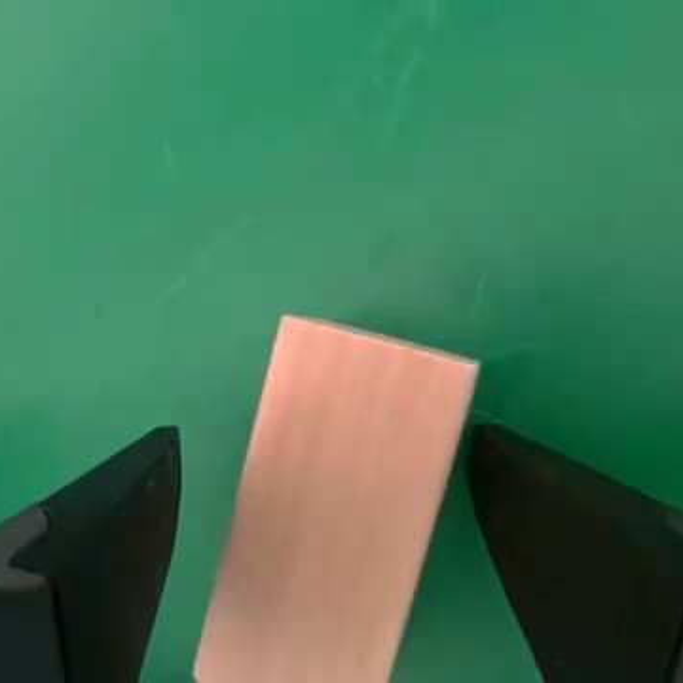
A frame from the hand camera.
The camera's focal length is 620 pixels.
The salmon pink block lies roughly 0.02 m from the fingertips.
